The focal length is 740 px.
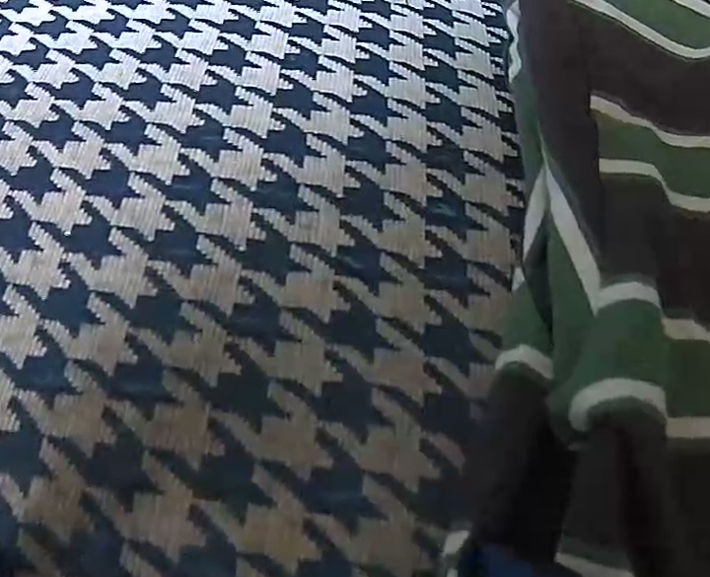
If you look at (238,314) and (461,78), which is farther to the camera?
(461,78)

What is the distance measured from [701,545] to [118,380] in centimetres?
14.0

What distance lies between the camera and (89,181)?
0.688ft

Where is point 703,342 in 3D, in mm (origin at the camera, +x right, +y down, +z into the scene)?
(89, 11, 172)

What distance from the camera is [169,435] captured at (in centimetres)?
16.2

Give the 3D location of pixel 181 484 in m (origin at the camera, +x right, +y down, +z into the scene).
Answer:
(-0.038, 0.043, 0.154)

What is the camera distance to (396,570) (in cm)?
14.6

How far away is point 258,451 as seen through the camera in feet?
0.530

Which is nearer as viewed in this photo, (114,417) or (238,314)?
(114,417)

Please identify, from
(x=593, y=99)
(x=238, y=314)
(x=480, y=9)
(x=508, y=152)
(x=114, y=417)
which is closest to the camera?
(x=114, y=417)

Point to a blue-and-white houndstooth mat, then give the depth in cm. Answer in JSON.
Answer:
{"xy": [38, 237], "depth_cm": 19.5}

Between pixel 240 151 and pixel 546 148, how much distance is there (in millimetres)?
91

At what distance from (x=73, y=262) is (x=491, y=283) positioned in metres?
0.115

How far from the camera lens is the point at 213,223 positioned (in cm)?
20.4

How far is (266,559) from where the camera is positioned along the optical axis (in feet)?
0.476

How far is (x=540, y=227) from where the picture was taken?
7.96 inches

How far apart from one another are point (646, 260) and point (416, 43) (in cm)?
13.5

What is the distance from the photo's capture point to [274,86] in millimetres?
243
